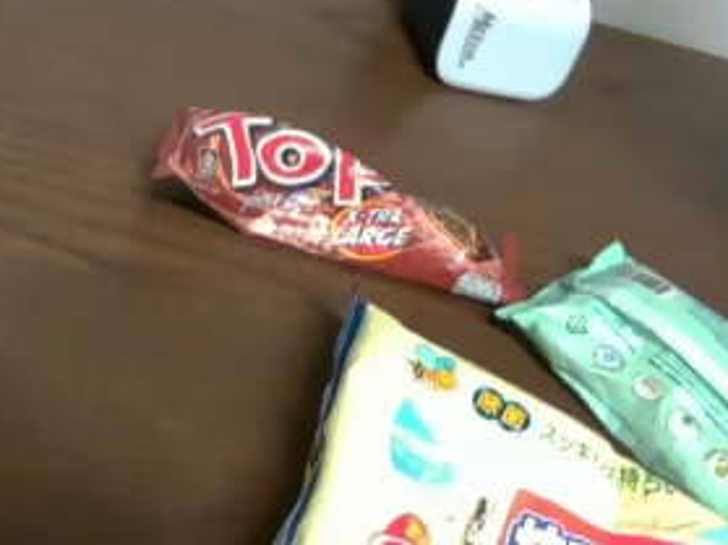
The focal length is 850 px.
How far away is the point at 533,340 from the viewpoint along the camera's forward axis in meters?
0.37

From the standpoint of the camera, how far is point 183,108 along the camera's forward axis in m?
0.39

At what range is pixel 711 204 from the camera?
52.8 cm

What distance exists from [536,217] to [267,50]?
166 mm

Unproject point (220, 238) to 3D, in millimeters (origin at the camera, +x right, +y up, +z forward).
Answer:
(-59, 14, 338)

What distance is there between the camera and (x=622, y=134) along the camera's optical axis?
553mm

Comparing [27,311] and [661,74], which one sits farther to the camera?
[661,74]

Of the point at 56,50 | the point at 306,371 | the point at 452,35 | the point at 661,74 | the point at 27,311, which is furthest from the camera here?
the point at 661,74

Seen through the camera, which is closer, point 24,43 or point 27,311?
point 27,311

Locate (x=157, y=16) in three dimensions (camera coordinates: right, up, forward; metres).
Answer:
(-0.110, 0.135, 0.440)

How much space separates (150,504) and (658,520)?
5.97 inches

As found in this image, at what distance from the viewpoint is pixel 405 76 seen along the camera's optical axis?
1.640ft

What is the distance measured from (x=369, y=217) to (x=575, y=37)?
0.716ft

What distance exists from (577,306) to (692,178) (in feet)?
0.71

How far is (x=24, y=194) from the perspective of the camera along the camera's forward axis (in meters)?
0.31

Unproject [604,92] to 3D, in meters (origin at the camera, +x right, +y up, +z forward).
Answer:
(0.151, 0.116, 0.589)

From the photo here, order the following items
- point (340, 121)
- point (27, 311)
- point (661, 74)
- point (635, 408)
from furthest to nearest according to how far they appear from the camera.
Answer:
point (661, 74) > point (340, 121) > point (635, 408) > point (27, 311)

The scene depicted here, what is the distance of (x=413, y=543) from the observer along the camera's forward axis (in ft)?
0.77

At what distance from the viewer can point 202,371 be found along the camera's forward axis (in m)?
0.29

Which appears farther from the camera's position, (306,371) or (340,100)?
(340,100)

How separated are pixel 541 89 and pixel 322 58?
13.5 cm

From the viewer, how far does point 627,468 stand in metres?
0.28

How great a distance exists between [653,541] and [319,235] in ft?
0.54
